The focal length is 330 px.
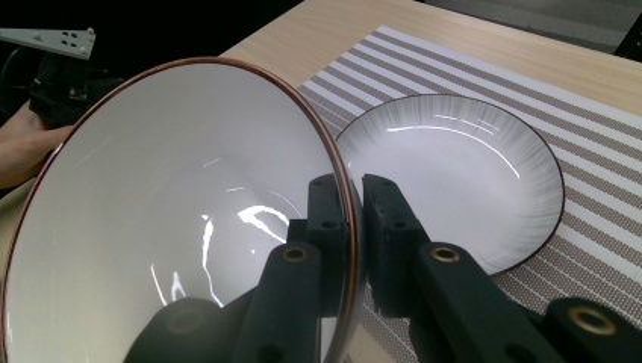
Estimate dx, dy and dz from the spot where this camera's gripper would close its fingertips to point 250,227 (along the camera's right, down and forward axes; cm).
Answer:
(-4.4, 1.7, 5.4)

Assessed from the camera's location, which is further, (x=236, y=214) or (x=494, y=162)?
(x=494, y=162)

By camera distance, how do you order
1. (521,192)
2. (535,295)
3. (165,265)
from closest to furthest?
(165,265)
(535,295)
(521,192)

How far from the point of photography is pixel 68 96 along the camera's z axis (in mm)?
337

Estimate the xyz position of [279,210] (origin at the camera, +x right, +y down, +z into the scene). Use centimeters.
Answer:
(-2.0, 1.5, 16.5)

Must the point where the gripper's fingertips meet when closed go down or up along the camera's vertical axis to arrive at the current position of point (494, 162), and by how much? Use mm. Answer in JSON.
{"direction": "up", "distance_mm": 22}

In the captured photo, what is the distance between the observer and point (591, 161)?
0.903 feet

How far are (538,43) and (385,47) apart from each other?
0.173 meters

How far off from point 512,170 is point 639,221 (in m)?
0.090

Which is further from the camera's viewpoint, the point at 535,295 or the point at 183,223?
the point at 535,295

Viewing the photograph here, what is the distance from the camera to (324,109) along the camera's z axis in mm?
376

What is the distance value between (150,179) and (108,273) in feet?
0.167

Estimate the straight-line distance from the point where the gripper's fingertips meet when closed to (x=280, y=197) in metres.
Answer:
0.060

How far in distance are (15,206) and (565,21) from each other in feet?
5.982

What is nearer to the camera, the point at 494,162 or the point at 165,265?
the point at 165,265

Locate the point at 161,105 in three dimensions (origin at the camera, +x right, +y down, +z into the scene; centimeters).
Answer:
(-8.0, -3.8, 16.6)

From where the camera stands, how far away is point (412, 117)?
0.318 m

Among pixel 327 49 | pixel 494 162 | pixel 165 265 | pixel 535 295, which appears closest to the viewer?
pixel 165 265

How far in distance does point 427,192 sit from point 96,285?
241mm

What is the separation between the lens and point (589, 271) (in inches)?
8.97

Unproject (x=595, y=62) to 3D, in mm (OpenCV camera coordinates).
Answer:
(287, -122, 339)

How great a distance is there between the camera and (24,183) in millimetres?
402

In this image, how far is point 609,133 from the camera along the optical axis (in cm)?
28.7

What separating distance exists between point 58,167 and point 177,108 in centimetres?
6.9

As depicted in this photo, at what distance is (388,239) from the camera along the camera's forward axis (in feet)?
0.248

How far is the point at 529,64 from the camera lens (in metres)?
0.355

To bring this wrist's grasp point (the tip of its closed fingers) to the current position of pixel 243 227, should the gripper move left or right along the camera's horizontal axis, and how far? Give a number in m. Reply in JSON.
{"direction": "left", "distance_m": 0.048}
